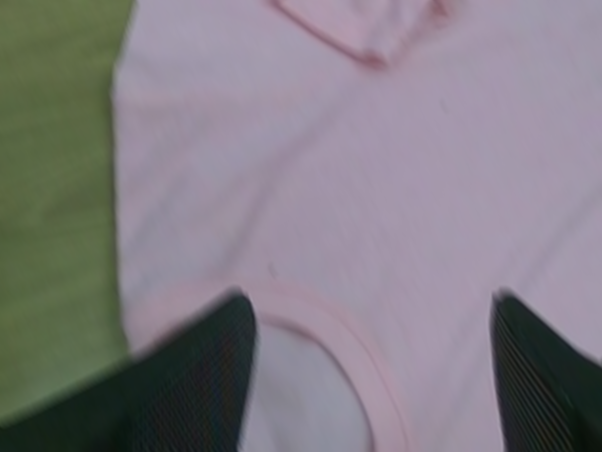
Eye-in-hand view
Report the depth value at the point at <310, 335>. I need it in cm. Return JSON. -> {"result_cm": 36.1}
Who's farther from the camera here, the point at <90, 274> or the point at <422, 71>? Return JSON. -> {"result": "point at <422, 71>"}
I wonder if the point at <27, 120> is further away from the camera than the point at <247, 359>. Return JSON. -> {"result": true}
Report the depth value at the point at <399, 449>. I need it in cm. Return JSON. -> {"result_cm": 35.1}
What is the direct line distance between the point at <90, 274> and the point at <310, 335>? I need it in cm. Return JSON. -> {"result_cm": 10.5}
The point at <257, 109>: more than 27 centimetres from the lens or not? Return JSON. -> {"result": true}
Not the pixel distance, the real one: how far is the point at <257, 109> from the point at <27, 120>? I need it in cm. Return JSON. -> {"result_cm": 11.0}
